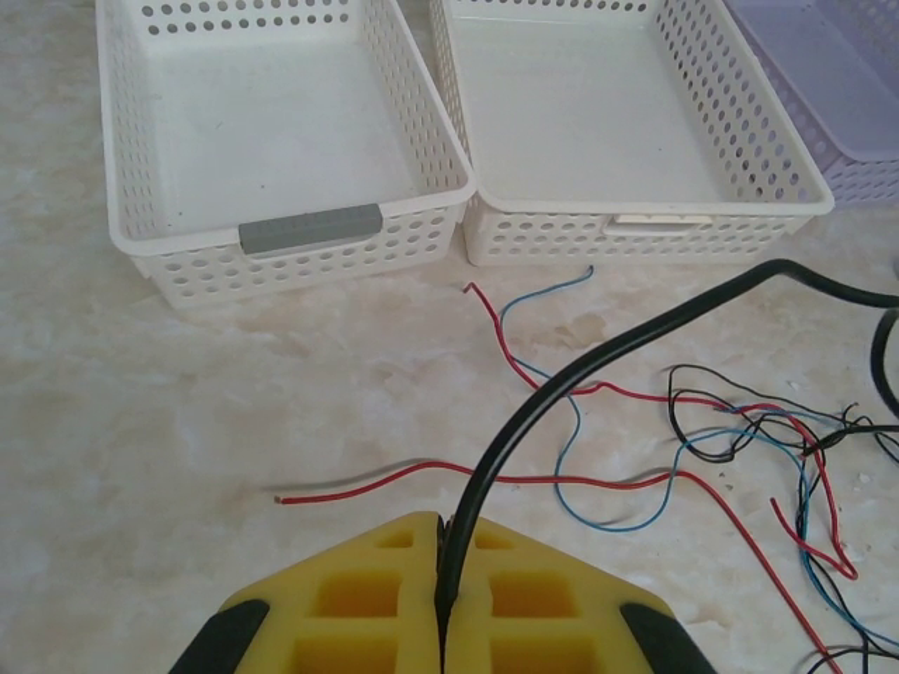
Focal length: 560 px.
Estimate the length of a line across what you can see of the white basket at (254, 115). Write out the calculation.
Real span ≈ 20.6 cm
Edges: (106, 155), (454, 134)
Apparent span = √((454 − 106)² + (155 − 134)²) = 349 px
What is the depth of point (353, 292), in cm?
38.8
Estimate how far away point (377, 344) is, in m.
0.372
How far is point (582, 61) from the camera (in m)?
0.543
